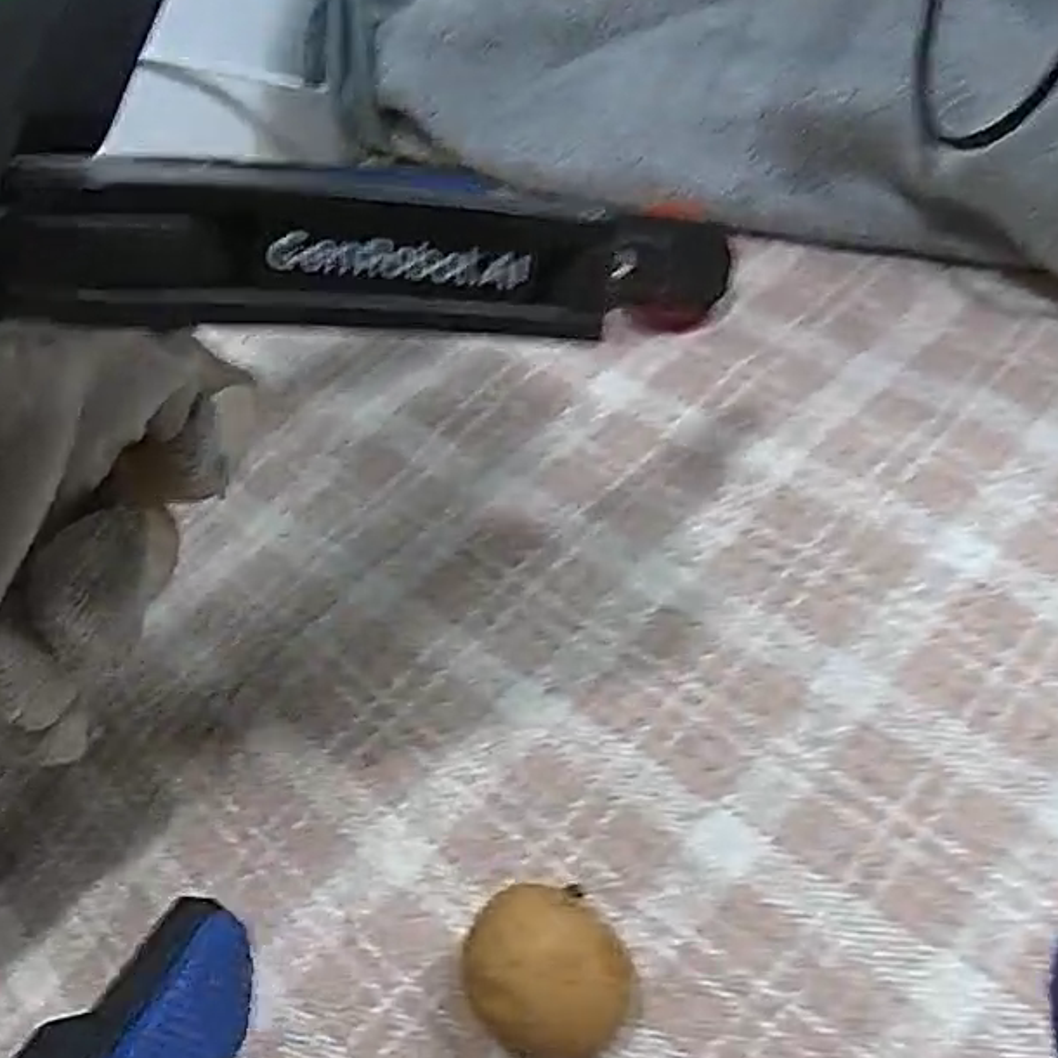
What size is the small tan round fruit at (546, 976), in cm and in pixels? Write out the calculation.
True size ≈ 3.1 cm
Opposite edges: (486, 901), (608, 1052)
Size in pixels = √((608 - 486)² + (1052 - 901)²) = 194 px
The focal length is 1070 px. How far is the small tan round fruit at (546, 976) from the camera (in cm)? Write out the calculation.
Distance = focal length · true size / size in pixels = 1070 · 3.1 / 194 = 17.1 cm
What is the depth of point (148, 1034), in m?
0.088
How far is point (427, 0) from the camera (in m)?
0.304
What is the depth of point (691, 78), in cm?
27.6
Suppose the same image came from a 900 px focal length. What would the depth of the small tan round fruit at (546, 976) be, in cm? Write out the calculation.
Distance = focal length · true size / size in pixels = 900 · 3.1 / 194 = 14.4 cm
